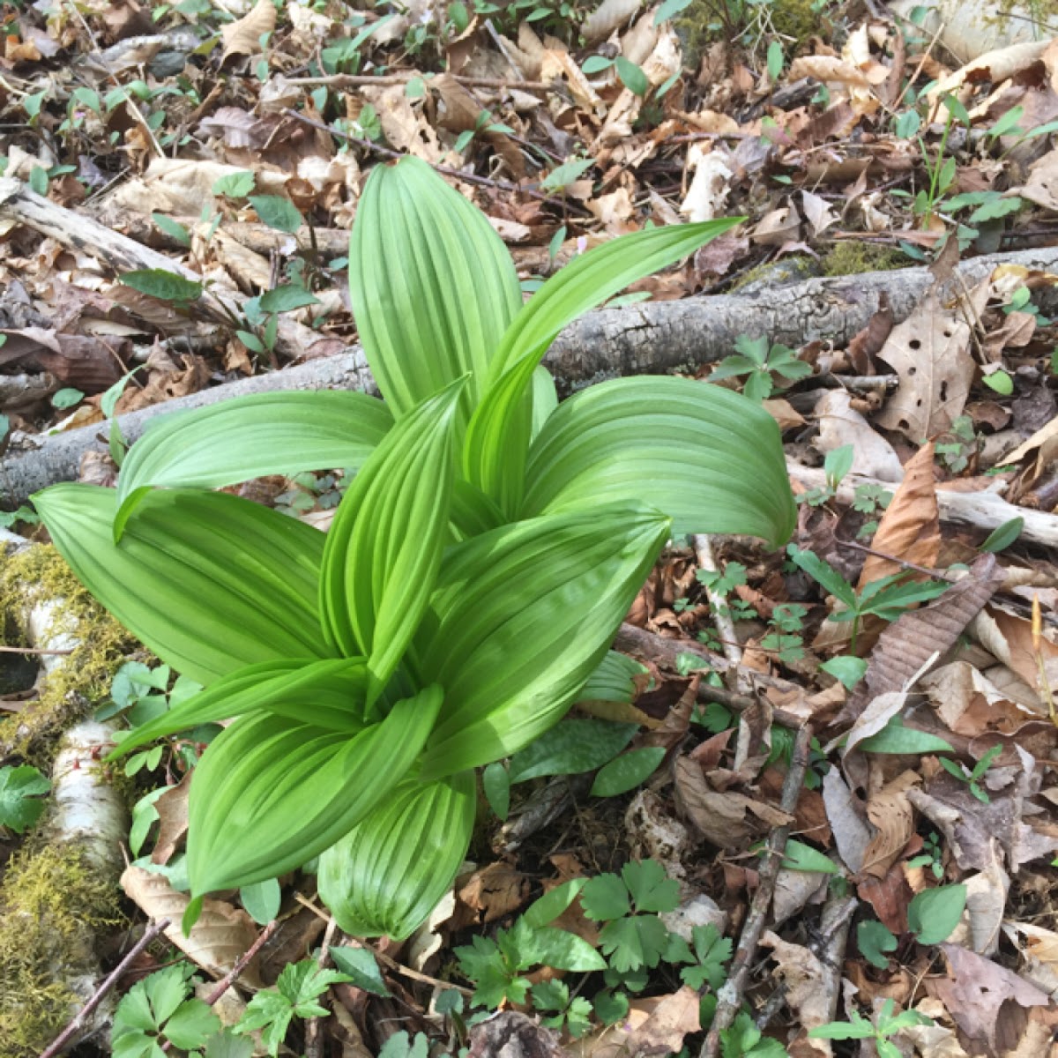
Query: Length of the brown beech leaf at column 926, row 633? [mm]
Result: 113 mm.
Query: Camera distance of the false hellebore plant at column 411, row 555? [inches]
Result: 19.8 in.
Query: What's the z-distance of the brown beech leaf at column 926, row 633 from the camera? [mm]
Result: 648 mm.
